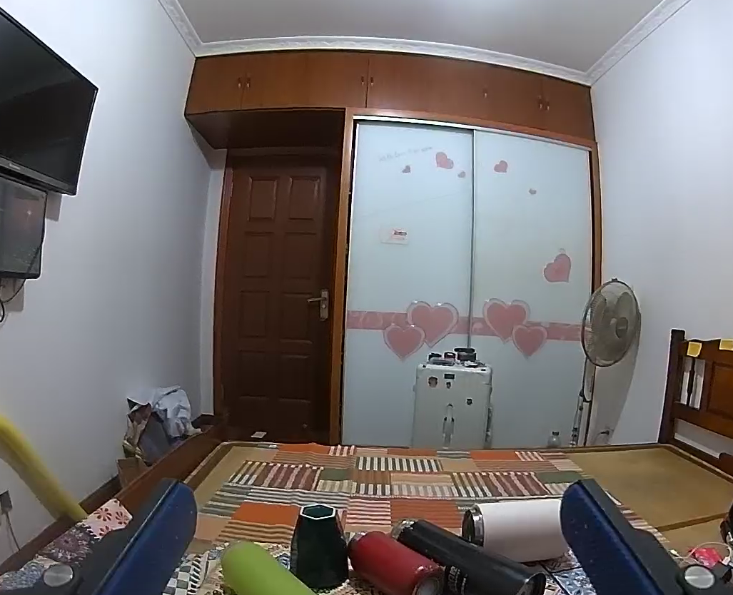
Query: Is the red cup at (x=397, y=568) farther from the camera than the spot at pixel (x=673, y=220)? Reply YES or NO.
Result: NO
Query: What is the distance between the camera and the dark green cup at (x=320, y=543)? Reply in plain English.
Result: Somewhere near 0.44 metres.
Query: Let me know the depth of the white cup at (x=518, y=529). Reply in plain English.
Result: About 0.46 metres from the camera.
Query: Depth check: is the black cup at (x=472, y=572) in front of the fan at (x=611, y=326) from the camera's point of view? Reply YES or NO.
Result: YES
Query: In terms of distance from the camera, does the spot at pixel (x=535, y=501) exceed the spot at pixel (x=425, y=353)? Reply YES or NO.
Result: NO
Query: What's the distance from my viewpoint to the spot at pixel (x=351, y=395)? Reply in plain English.
Result: It's about 2.42 metres away.
